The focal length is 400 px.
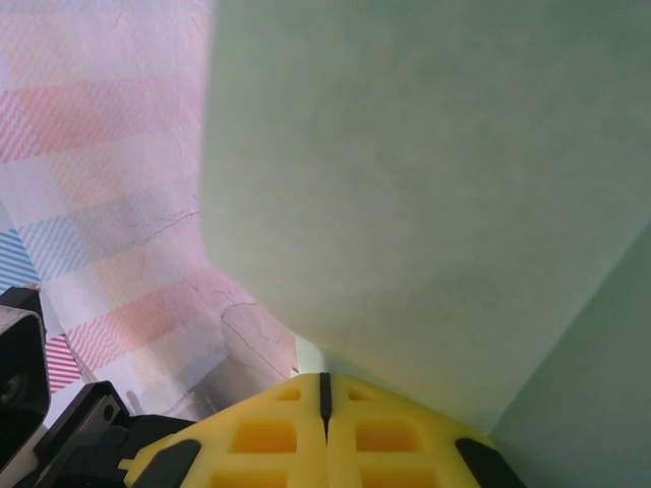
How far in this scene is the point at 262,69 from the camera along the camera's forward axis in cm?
7.1

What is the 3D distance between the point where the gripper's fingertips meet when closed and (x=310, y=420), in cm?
2.5

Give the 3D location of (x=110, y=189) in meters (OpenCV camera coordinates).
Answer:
(-0.085, -0.023, 0.160)

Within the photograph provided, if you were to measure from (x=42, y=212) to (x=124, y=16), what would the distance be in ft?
0.890

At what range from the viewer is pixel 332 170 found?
68 mm

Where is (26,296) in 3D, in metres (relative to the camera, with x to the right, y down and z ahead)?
(-0.085, 0.015, 0.115)

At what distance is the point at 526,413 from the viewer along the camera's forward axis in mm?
59

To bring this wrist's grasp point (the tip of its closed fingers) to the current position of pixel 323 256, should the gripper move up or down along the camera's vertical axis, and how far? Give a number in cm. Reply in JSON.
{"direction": "up", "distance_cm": 3.3}

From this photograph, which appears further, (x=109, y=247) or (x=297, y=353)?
(x=109, y=247)

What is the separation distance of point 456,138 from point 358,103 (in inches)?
0.64

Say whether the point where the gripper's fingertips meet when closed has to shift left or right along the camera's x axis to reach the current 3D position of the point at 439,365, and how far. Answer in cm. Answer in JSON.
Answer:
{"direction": "right", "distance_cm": 1.9}

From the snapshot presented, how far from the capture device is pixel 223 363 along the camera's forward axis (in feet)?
0.471

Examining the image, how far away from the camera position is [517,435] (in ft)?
0.201

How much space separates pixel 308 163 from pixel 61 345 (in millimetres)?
688

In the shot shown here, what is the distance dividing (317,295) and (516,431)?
0.043m

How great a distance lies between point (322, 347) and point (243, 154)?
4.6cm

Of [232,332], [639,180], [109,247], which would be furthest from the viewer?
[109,247]

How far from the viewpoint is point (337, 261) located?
0.250 feet

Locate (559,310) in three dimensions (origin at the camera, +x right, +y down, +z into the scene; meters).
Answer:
(0.030, 0.008, 0.049)

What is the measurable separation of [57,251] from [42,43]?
0.734 ft

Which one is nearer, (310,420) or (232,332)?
(310,420)

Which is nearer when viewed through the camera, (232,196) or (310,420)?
(310,420)

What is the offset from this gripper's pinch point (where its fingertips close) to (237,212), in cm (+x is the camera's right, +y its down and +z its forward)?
(-2.1, -4.3, 0.3)

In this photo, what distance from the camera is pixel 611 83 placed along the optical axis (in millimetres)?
37

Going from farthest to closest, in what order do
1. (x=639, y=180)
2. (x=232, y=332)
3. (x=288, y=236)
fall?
(x=232, y=332)
(x=288, y=236)
(x=639, y=180)

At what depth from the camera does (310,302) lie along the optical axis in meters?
0.088

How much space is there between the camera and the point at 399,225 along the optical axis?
62 mm
